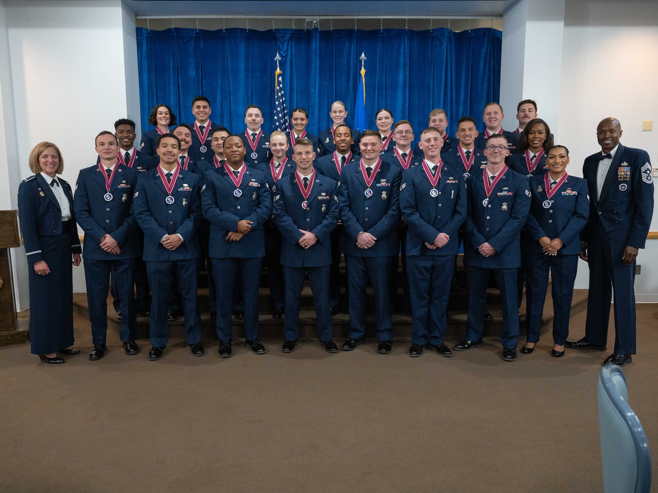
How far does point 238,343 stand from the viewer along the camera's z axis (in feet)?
13.4

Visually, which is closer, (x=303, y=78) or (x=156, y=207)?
(x=156, y=207)

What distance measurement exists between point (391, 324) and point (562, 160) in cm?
175

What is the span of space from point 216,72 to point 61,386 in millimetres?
3956

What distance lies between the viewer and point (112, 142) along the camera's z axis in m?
3.73

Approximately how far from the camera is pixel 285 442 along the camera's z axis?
8.50ft

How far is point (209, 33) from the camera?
19.0 ft

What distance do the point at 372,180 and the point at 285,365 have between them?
1519 mm

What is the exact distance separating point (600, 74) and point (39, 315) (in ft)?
19.2

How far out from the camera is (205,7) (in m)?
5.45

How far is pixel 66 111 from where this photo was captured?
5.13 meters

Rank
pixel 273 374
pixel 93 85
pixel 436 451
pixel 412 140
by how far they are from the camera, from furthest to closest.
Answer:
pixel 93 85 → pixel 412 140 → pixel 273 374 → pixel 436 451

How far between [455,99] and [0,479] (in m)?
5.59

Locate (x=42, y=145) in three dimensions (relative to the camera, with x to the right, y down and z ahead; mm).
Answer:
(-2099, -741, 3617)

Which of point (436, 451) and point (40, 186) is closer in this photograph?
point (436, 451)

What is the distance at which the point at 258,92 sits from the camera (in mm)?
5891

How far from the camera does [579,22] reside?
17.6ft

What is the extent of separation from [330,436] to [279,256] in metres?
2.00

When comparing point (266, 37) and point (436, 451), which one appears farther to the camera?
point (266, 37)

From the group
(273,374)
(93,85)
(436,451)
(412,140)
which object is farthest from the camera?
(93,85)

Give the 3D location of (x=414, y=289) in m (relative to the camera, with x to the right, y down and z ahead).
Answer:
(0.65, 0.33, 3.84)

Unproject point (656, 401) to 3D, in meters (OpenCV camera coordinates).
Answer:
(2.01, 0.95, 3.10)

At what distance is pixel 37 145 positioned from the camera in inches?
141
